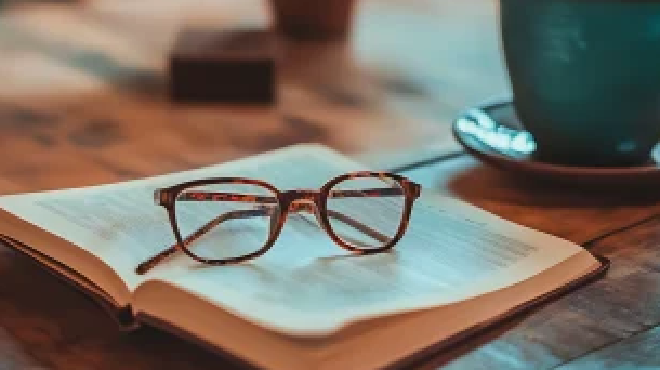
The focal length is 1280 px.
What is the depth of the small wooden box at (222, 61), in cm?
117.5
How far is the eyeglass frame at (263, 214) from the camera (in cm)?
75.4
